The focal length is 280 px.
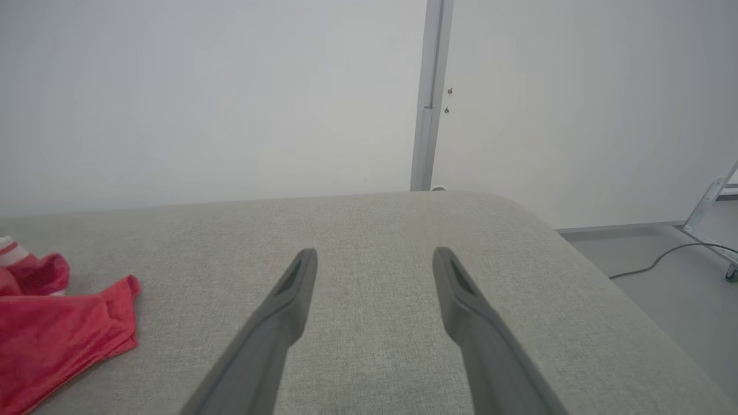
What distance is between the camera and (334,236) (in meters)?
0.332

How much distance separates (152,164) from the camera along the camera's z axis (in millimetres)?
522

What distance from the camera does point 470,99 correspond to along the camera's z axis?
616 millimetres

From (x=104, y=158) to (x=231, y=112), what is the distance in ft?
0.810

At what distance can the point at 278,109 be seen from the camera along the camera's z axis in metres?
0.519

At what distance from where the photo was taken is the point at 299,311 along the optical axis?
86 mm

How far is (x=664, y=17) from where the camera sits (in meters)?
0.608

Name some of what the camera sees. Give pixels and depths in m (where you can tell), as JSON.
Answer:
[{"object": "dark cable", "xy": [654, 264]}, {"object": "garment", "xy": [51, 335], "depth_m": 0.173}, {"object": "metal frame leg", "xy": [710, 196]}, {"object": "vertical post", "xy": [429, 98], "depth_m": 0.593}]

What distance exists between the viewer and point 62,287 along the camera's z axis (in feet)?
0.733

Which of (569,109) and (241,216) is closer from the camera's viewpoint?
(241,216)

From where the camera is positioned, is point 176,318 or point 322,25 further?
point 322,25

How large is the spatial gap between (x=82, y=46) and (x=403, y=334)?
622 mm

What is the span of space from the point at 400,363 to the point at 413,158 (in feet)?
1.534

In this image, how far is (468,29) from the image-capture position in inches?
21.55

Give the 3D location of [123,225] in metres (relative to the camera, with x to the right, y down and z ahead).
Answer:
(-0.306, 0.023, 0.351)

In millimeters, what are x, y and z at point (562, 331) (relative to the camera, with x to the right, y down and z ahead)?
(161, 103, 232)

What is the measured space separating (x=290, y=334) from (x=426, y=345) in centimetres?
16.7

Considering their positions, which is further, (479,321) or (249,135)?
(249,135)
